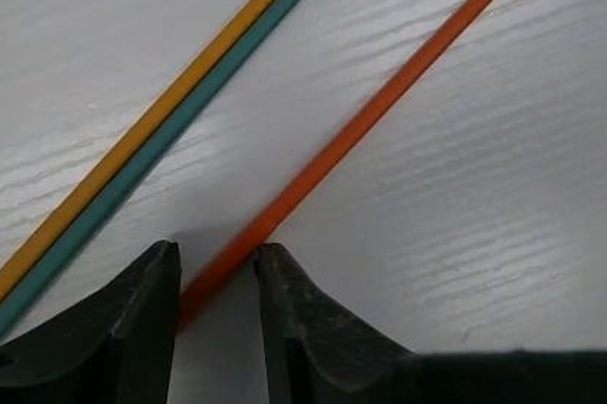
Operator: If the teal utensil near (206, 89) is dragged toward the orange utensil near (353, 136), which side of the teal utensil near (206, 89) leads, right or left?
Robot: right
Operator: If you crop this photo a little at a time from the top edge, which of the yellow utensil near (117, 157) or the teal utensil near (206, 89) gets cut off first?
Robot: the teal utensil
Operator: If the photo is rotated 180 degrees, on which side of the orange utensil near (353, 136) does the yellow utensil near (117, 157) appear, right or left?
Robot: right
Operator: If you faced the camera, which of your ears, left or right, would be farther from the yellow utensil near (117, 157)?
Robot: left
